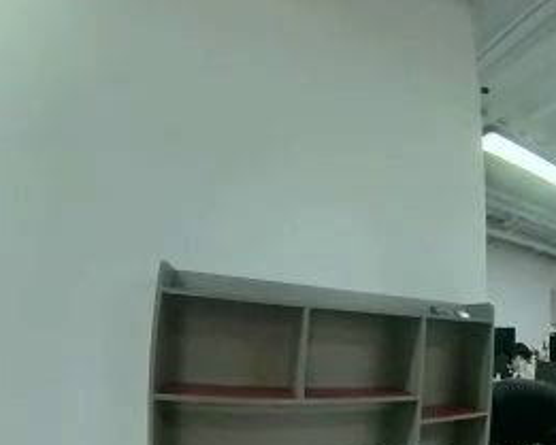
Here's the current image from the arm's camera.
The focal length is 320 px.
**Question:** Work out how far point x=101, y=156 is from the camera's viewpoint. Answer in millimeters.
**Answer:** Roughly 839 millimeters

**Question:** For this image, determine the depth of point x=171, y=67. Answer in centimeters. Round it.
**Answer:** Roughly 94 centimeters

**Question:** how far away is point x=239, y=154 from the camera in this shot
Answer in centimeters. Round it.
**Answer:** Roughly 89 centimeters

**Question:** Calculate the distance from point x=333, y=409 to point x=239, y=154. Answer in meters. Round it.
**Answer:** Roughly 0.72 meters

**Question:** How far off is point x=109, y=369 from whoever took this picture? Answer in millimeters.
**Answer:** Roughly 699 millimeters

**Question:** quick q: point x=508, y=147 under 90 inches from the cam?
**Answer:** Yep

